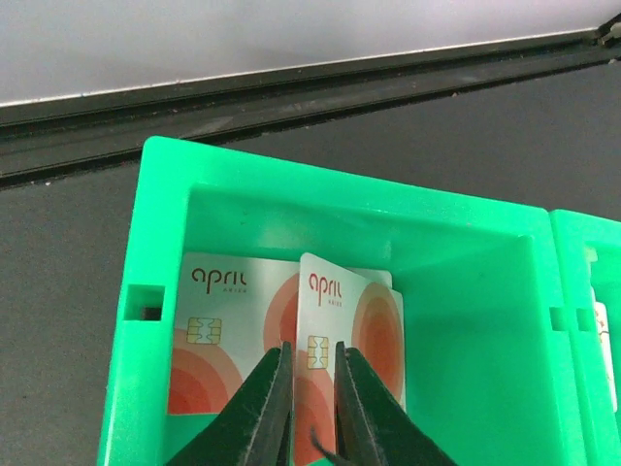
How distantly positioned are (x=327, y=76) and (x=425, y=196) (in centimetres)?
16.6

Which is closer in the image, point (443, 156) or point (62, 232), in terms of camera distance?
point (62, 232)

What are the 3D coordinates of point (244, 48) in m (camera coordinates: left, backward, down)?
(0.037, -0.205, -0.102)

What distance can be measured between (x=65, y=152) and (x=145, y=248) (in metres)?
0.109

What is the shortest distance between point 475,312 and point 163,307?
0.103m

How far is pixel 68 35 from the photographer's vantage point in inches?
6.12

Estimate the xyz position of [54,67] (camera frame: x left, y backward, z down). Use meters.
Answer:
(0.114, -0.167, -0.075)

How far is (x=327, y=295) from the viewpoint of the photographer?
11.4cm

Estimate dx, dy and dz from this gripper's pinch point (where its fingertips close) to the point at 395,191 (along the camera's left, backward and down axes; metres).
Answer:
(-0.022, -0.006, -0.045)

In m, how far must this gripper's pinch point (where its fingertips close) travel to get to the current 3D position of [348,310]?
0.031

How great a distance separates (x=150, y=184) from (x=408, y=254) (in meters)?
0.091

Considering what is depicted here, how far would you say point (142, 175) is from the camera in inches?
3.14

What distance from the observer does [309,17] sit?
205mm

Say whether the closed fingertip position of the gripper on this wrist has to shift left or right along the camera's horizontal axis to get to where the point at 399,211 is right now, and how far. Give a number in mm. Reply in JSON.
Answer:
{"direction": "right", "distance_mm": 23}

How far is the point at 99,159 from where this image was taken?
6.28 inches

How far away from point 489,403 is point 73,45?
0.697ft

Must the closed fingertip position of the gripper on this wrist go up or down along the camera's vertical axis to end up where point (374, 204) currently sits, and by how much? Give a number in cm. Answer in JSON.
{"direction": "up", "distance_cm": 4.1}

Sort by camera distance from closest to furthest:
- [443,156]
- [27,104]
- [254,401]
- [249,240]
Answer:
[254,401] < [249,240] < [27,104] < [443,156]

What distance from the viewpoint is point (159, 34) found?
17.4cm

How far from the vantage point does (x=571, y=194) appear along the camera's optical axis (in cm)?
25.7

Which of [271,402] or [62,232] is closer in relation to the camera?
[271,402]

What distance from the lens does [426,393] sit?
0.150 m

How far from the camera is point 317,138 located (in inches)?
7.57

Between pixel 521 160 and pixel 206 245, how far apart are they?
8.49 inches

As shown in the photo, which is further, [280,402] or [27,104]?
[27,104]

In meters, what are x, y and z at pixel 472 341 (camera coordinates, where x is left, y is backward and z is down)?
(-0.056, -0.131, 0.036)

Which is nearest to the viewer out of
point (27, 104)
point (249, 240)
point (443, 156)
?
point (249, 240)
